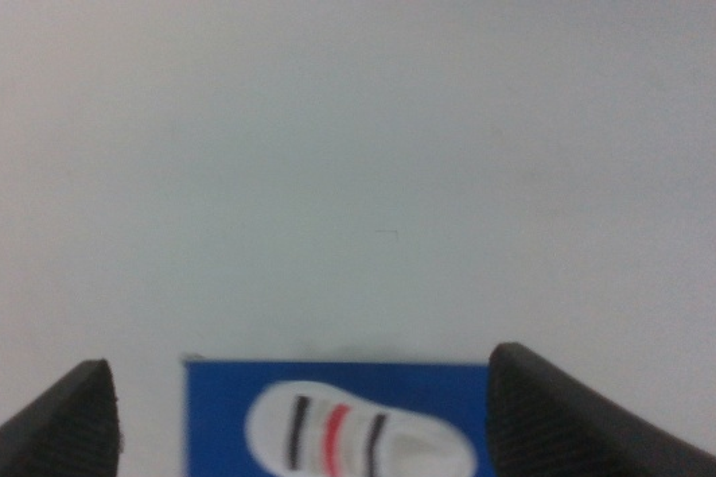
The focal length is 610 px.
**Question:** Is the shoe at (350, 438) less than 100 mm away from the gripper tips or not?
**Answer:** No

